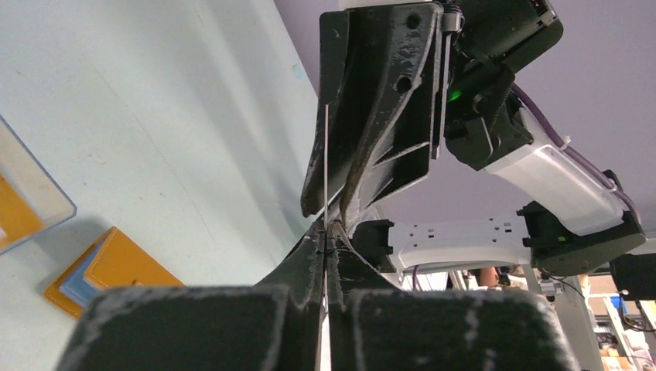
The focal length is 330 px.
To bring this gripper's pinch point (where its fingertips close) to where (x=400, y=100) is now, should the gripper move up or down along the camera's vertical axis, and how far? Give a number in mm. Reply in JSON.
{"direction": "up", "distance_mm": 65}

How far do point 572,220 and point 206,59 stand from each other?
537mm

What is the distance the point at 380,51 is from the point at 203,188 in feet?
1.090

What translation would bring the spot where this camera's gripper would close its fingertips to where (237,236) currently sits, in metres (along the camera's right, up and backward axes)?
(-0.130, -0.053, -0.323)

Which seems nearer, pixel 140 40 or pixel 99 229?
pixel 99 229

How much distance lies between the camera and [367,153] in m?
0.174

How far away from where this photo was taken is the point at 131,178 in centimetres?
36.4

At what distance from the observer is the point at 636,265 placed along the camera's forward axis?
1.713 feet

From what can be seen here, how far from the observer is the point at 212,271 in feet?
1.386

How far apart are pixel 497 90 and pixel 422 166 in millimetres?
118

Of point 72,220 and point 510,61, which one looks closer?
point 510,61

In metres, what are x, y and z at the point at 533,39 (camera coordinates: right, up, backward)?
(0.149, 0.108, -0.243)

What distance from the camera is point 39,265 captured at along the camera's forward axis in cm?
28.1

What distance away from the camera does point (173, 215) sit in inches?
15.60

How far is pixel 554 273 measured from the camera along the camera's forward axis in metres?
0.436

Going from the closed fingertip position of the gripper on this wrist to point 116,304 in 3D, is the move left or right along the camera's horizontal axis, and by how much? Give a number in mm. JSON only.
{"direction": "left", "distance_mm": 20}

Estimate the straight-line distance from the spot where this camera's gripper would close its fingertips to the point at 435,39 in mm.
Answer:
120

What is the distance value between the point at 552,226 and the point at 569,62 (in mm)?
349

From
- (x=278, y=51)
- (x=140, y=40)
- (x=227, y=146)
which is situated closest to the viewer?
(x=140, y=40)

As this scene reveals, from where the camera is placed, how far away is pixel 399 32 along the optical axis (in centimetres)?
17.8

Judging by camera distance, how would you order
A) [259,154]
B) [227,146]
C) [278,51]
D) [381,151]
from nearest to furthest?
[381,151]
[227,146]
[259,154]
[278,51]

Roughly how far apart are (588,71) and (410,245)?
45.7 cm

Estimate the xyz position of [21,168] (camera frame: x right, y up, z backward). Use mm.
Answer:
(-269, 15, -287)

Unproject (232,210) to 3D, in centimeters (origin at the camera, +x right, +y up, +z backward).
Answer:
(-14.0, -3.5, -47.4)

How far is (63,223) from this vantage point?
0.302 metres

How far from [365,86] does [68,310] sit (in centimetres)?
31.6

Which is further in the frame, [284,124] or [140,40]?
[284,124]
